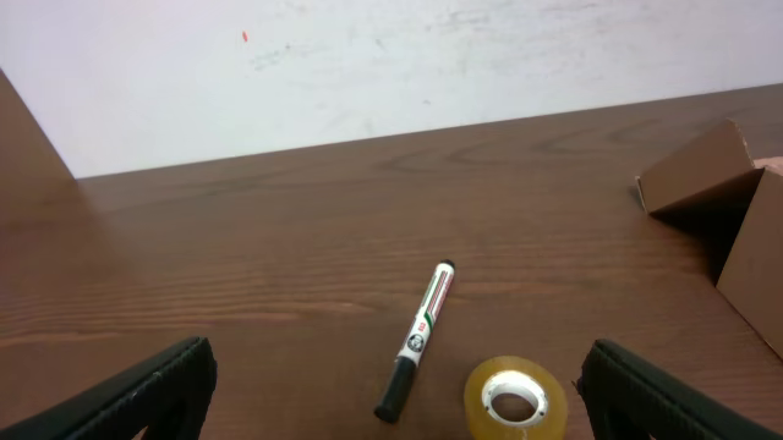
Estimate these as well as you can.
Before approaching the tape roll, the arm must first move 0.067m right and 0.111m down.
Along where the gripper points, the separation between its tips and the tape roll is 0.098m.
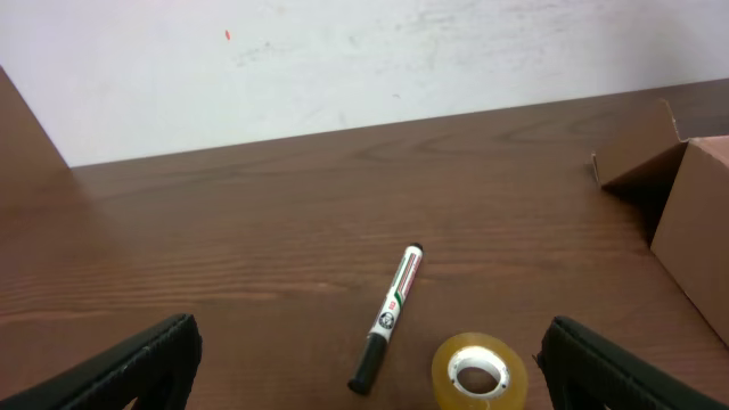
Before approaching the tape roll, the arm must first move 0.066m right and 0.112m down.
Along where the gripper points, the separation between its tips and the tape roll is 0.098m.
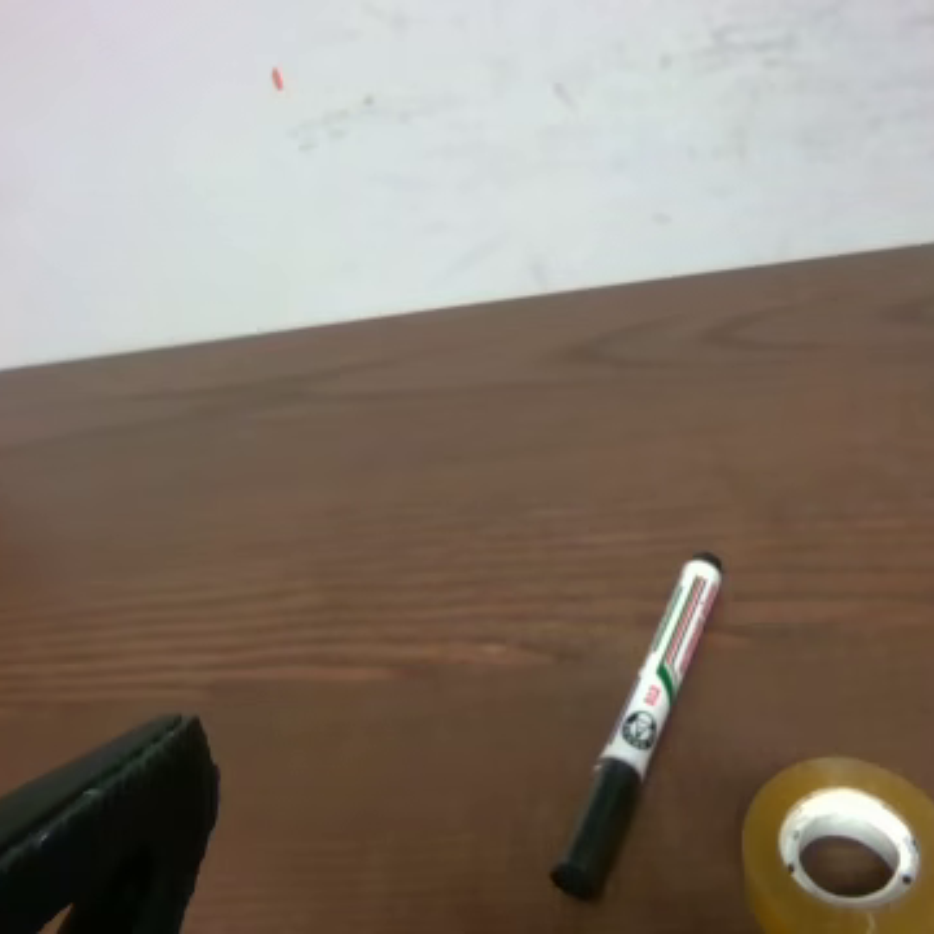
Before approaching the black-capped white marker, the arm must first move 0.009m right and 0.124m down.
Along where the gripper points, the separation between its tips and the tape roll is 0.097m.
